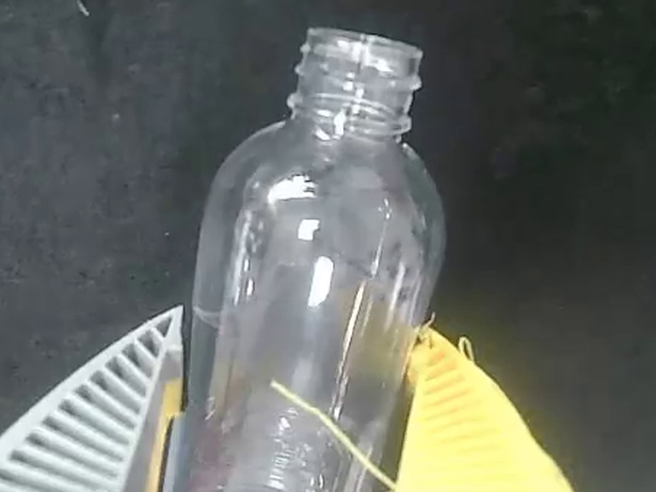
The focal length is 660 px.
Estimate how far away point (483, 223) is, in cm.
13.7
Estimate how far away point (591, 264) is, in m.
0.14
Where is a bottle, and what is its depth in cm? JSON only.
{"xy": [322, 243], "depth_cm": 9.9}
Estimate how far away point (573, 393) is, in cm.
15.4
